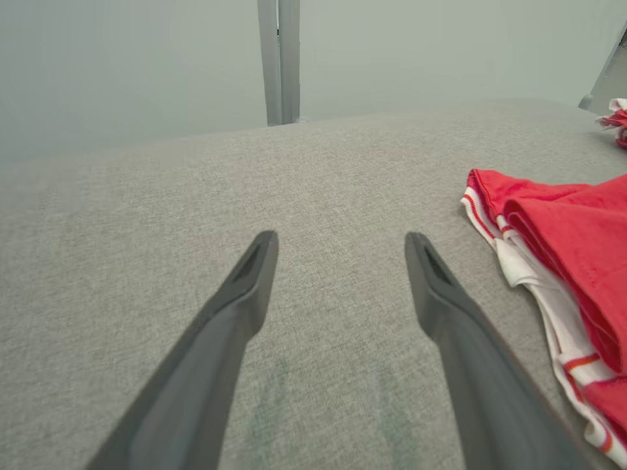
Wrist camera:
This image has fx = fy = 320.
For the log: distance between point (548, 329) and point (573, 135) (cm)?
32.1 centimetres
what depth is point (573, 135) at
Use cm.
35.5 centimetres
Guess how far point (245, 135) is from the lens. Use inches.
13.5 inches
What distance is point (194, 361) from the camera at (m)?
0.066 metres
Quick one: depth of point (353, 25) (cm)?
59.1 centimetres
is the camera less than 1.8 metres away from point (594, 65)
Yes
